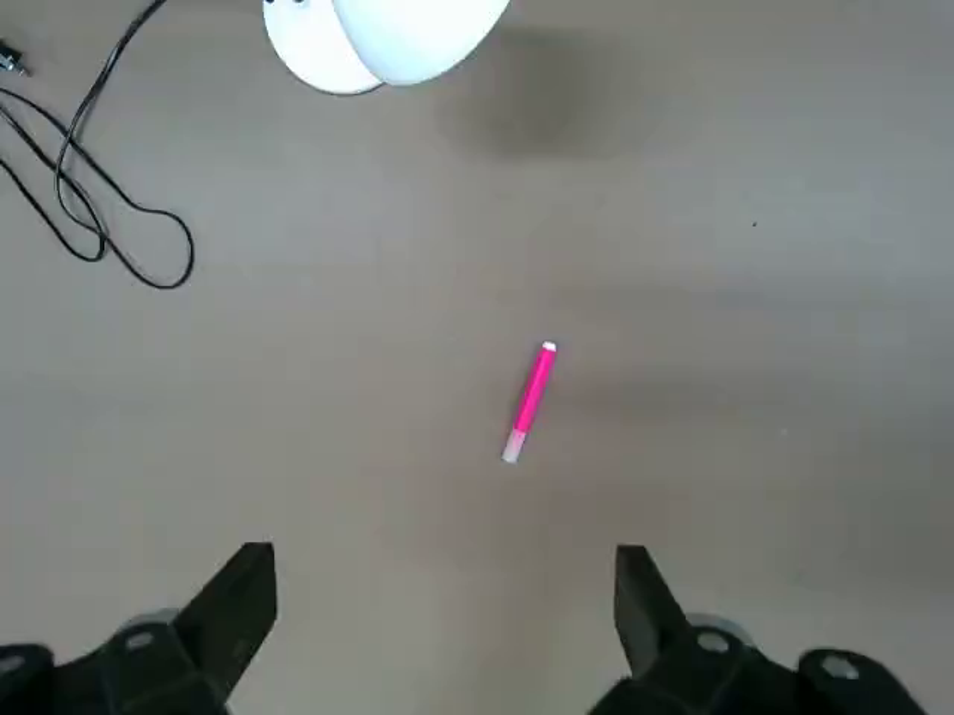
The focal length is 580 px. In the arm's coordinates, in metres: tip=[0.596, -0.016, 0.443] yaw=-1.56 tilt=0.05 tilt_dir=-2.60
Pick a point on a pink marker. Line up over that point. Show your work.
Pink marker: at (529, 404)
Spot straight below the gripper: (467, 341)
Gap right in the picture ≈ 0.063 m
Gap up in the picture ≈ -0.065 m
Picture right, in the arm's axes = (cos(yaw), sin(yaw)) = (cos(-1.56), sin(-1.56)) = (0.011, -1.000)
Picture up, in the arm's axes = (-sin(yaw), cos(yaw)) = (1.000, 0.011)
Move = gap right × picture right + gap up × picture up = 0.063 × (0.011, -1.000) + (-0.065) × (1.000, 0.011) = (-0.064, -0.064) m
Goal = tip + move = (0.596, -0.016) + (-0.064, -0.064) = (0.532, -0.080) m
Length of the move = √((-0.064)² + (-0.064)²) = 0.091 m
Lined up before the move (within 0.02 m)? 0.091 ≥ 0.02, so no
